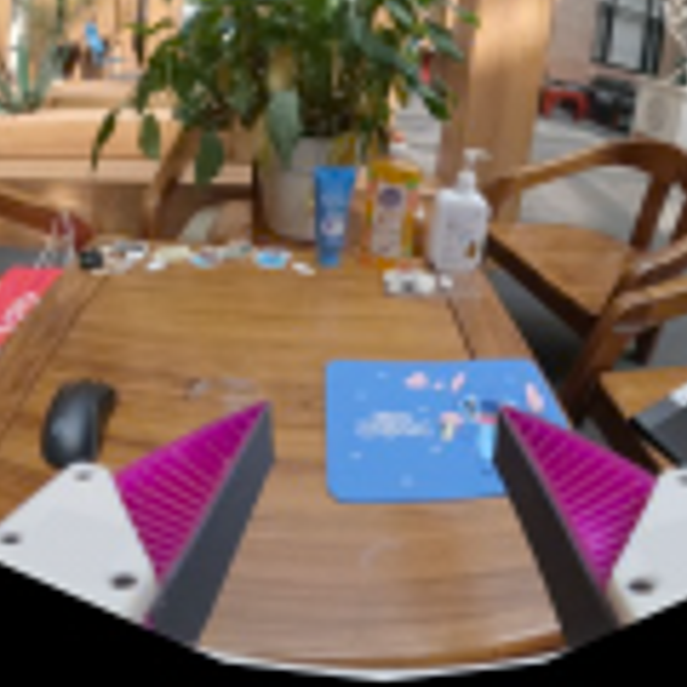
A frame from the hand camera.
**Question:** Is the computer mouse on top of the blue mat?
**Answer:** No, the mouse is off to the left of the mat.

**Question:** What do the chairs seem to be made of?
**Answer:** Brown wood

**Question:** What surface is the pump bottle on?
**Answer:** A wooden table

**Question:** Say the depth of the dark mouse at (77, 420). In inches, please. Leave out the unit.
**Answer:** 16.7

